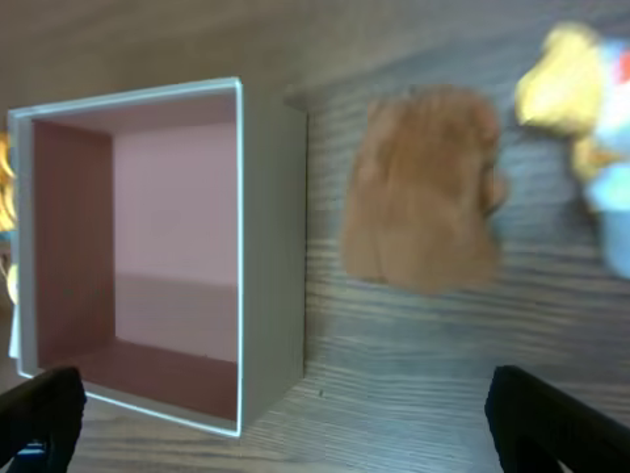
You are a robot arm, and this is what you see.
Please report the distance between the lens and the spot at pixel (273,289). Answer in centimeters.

26.4 cm

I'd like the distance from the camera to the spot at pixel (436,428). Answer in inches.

11.2 in

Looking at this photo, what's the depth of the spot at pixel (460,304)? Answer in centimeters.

27.5 cm

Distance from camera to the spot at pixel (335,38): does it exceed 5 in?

yes

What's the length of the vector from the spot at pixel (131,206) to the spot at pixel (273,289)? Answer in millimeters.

180 mm

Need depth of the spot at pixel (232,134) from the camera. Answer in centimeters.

32.6 cm

